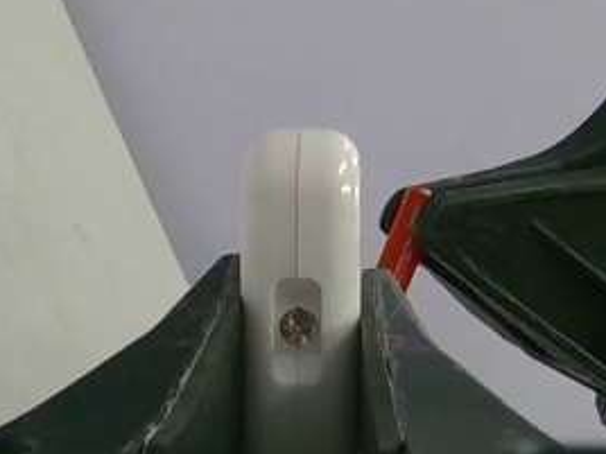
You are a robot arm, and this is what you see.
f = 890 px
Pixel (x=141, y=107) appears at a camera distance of 0.917 m.
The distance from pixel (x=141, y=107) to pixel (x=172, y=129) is 0.043 m.
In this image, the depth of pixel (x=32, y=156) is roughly 0.667 m.
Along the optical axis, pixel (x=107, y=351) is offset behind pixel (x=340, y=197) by 0.507 m.
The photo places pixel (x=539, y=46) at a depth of 0.829 m.
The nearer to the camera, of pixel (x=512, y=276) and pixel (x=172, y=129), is pixel (x=512, y=276).
